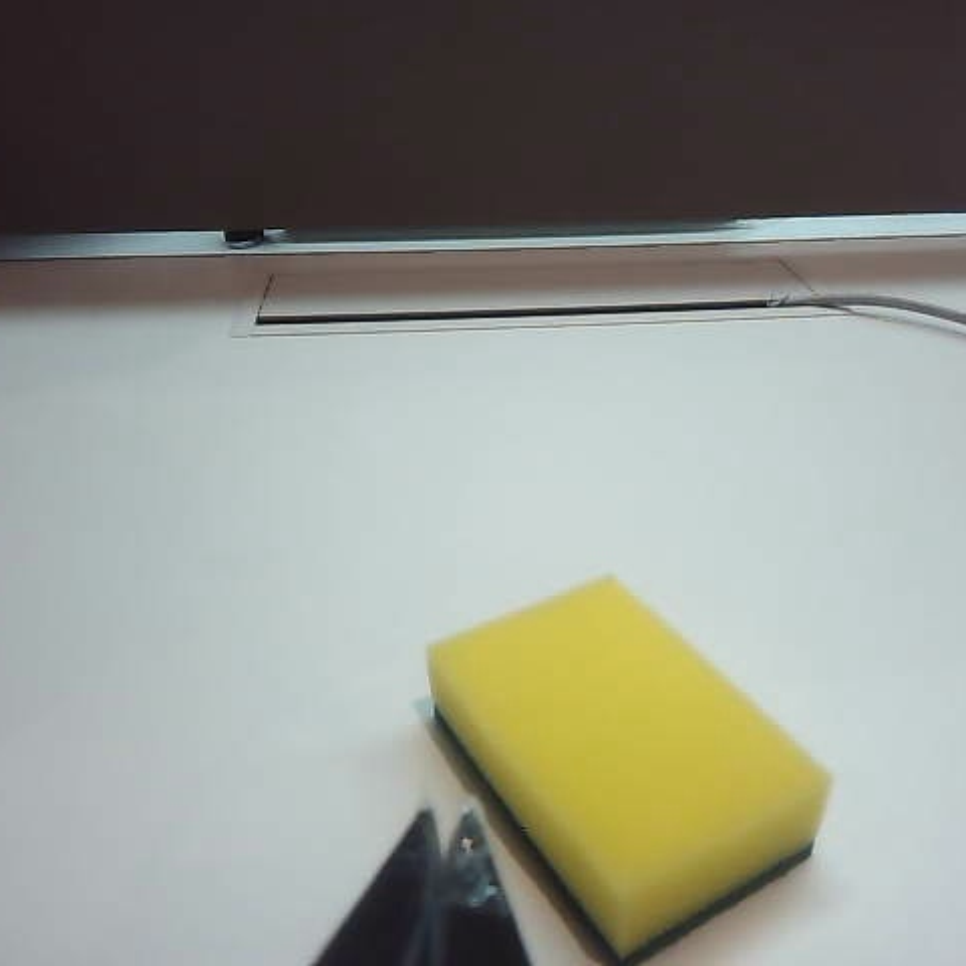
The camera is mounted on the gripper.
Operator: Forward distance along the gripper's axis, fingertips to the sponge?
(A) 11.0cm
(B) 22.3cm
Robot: (A) 11.0cm
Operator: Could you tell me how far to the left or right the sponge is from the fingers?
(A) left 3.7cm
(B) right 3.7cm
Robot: (B) right 3.7cm
